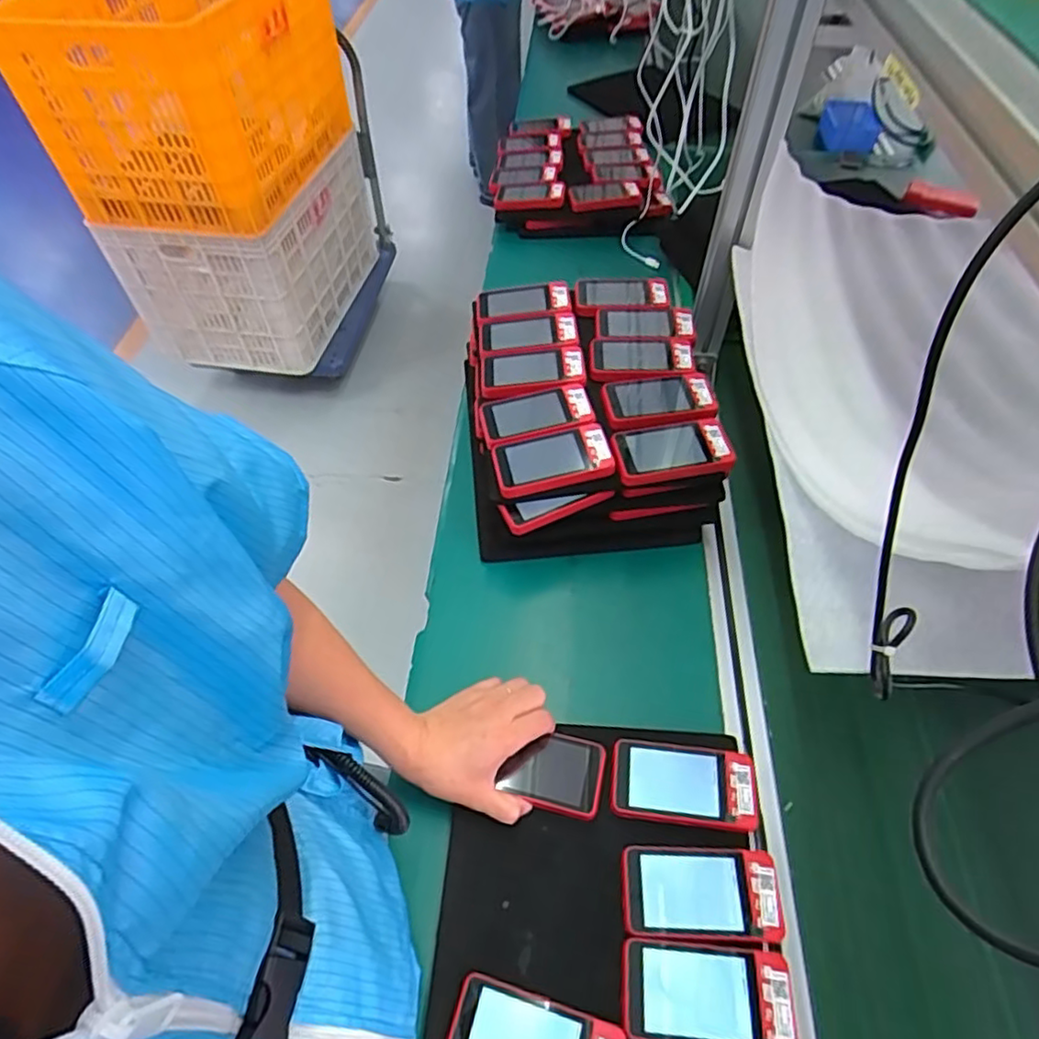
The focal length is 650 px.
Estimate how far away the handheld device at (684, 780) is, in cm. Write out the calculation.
Edge pixels: (611, 778), (757, 796)
Actual span ≈ 12.6 cm
Span in pixels = √((757 − 611)² + (796 − 778)²) = 147 px
Depth = focal length × actual span / span in pixels = 650 × 12.6 / 147 = 55.7 cm
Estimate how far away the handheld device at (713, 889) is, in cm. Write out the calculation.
Edge pixels: (622, 894), (780, 899)
Actual span ≈ 12.4 cm
Span in pixels = √((780 − 622)² + (899 − 894)²) = 158 px
Depth = focal length × actual span / span in pixels = 650 × 12.4 / 158 = 51.0 cm
